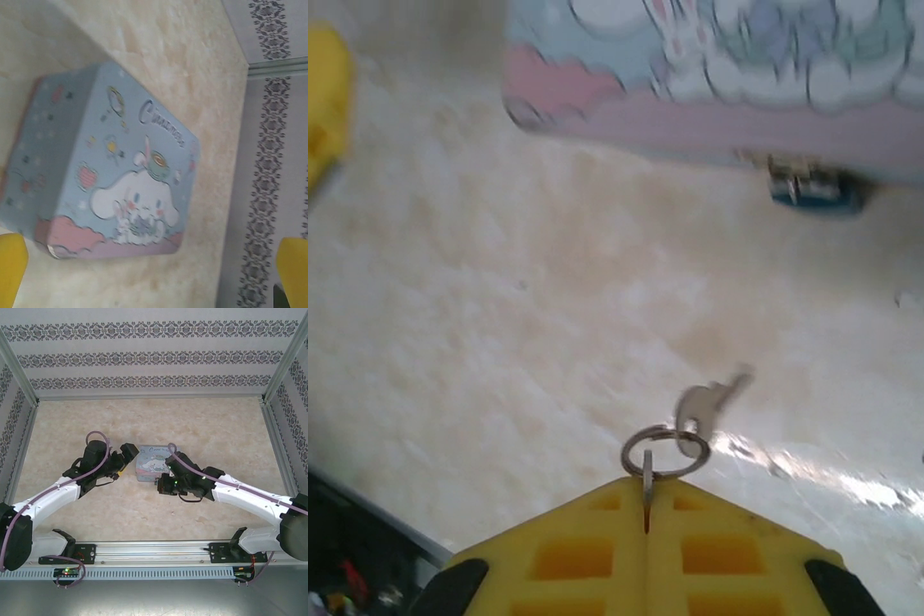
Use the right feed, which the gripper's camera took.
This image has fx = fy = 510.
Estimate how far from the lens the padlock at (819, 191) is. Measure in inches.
roughly 5.5 in
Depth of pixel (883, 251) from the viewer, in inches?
roughly 6.5 in
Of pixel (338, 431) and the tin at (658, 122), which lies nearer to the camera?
the tin at (658, 122)
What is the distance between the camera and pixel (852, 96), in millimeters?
roughly 102 mm
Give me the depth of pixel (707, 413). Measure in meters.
roughly 0.209 m
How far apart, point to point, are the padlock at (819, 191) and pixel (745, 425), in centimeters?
roughly 10.0 cm
